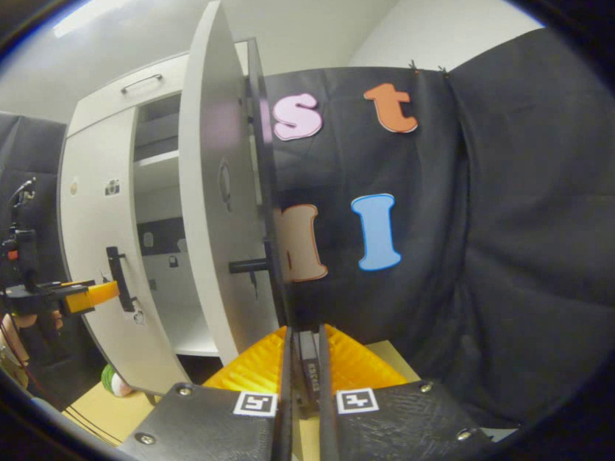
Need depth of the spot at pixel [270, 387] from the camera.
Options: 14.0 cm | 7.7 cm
7.7 cm
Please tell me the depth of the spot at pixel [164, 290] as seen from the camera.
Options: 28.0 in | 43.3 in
28.0 in
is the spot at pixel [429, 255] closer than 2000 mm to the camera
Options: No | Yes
Yes
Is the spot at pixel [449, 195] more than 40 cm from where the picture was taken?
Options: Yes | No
Yes
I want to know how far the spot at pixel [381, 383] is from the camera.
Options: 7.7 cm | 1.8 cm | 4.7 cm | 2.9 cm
7.7 cm
